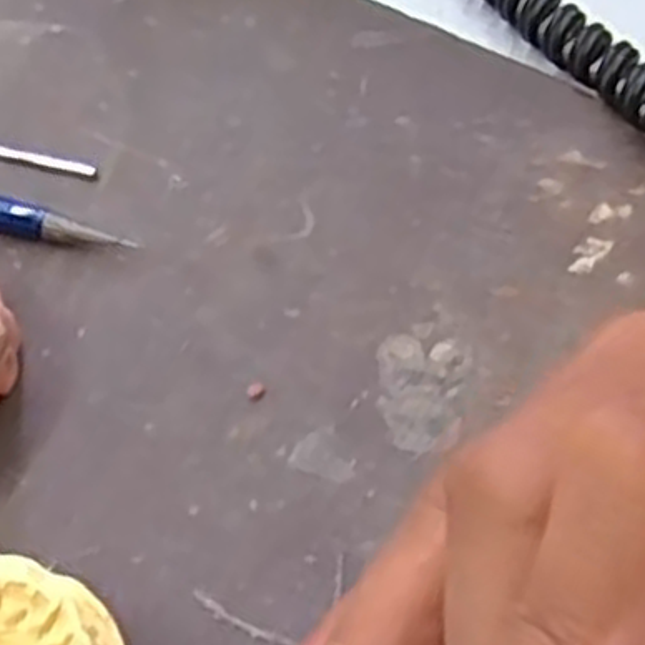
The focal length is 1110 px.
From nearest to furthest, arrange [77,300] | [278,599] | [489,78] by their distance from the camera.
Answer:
[278,599] < [77,300] < [489,78]

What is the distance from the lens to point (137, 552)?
0.222 meters

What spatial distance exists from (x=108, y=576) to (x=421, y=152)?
0.118m

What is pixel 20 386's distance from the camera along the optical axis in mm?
236

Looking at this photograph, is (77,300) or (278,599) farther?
(77,300)

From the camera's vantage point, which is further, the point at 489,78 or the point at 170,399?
the point at 489,78

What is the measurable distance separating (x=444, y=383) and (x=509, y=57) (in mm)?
90

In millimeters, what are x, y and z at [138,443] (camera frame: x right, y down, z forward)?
(-37, 24, 232)

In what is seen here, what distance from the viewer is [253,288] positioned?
246mm

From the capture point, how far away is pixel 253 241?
252 millimetres

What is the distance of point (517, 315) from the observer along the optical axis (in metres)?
0.246

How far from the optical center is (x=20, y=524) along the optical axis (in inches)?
8.85

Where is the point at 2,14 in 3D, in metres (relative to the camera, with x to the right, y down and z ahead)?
(-0.080, -0.078, 0.277)

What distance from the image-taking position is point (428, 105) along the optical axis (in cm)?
26.9

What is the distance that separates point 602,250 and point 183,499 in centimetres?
10.8

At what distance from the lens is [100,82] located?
270 mm

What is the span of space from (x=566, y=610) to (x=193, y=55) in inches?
7.37

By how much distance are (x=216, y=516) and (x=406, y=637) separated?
0.260ft

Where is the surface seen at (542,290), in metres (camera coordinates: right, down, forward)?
(0.050, -0.007, 0.249)

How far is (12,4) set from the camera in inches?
10.97

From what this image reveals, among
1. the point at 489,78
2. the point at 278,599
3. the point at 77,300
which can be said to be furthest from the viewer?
the point at 489,78

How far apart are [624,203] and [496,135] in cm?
3.5

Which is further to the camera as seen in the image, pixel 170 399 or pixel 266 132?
pixel 266 132
